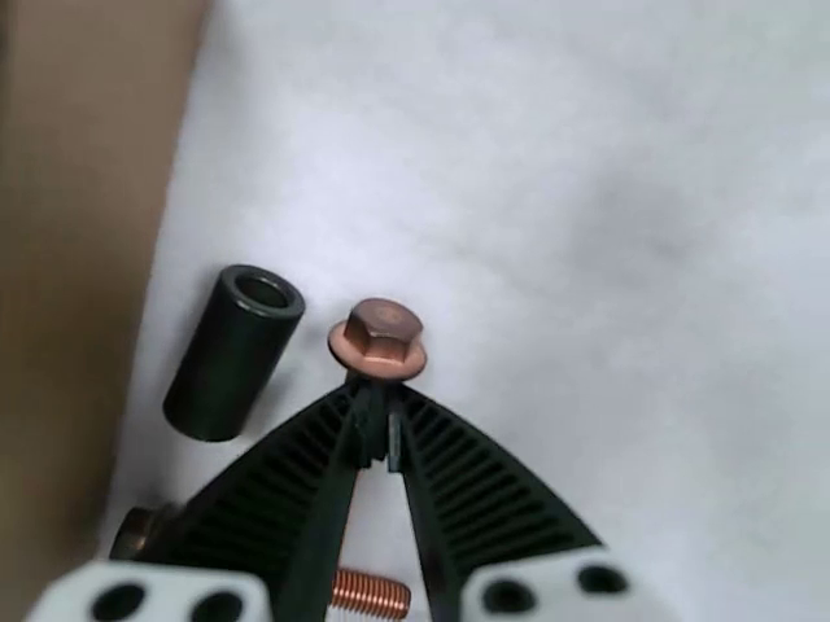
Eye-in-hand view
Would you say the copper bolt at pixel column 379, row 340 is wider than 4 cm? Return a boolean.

False

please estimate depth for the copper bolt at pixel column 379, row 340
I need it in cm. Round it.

Approximately 11 cm.

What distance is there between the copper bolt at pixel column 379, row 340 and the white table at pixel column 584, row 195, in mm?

Approximately 48 mm.

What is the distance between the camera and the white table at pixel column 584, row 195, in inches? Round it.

Approximately 4 in.

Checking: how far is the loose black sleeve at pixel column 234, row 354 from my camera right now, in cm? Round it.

Approximately 11 cm.

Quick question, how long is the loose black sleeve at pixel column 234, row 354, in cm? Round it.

Approximately 4 cm.

